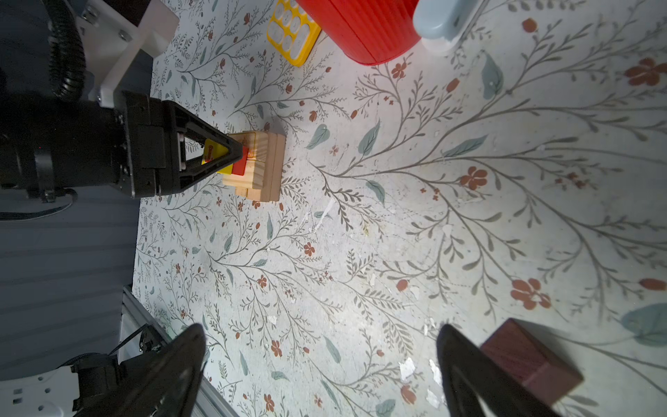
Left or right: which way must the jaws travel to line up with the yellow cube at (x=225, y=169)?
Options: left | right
left

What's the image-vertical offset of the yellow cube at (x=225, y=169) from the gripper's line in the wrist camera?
0.3 inches up

